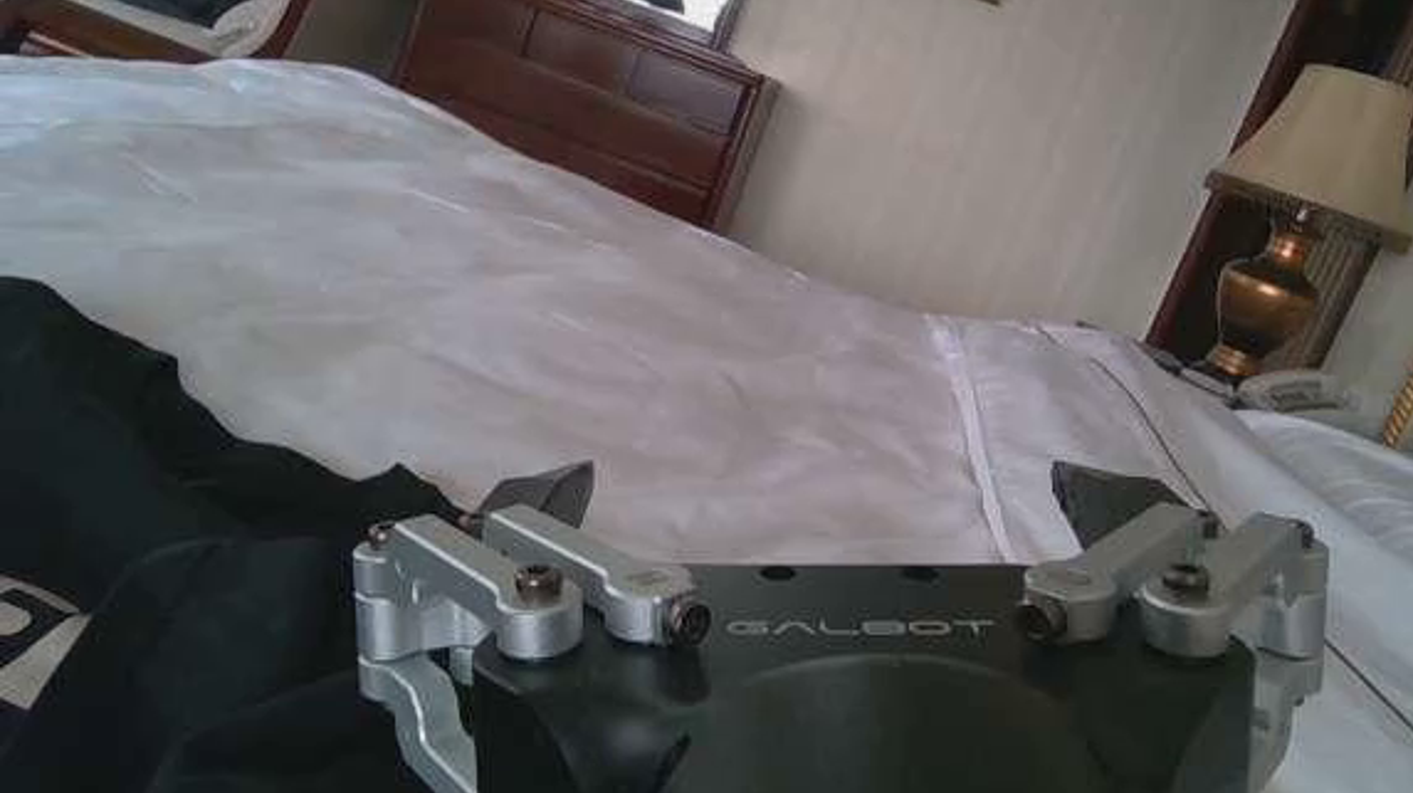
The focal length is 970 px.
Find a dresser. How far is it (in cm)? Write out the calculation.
Pixel: (638, 109)
Edges: (414, 21), (749, 155)
Span in the image = √((749 − 414)² + (155 − 21)²) = 361 px
Physical span ≈ 116.6 cm
Depth = focal length × physical span ÷ span in the image = 970 × 116.6 ÷ 361 = 313.3 cm
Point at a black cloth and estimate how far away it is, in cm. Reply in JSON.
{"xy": [206, 720], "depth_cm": 29.6}
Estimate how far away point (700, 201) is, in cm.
309.0
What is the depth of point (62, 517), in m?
0.398
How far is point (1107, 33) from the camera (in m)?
3.355
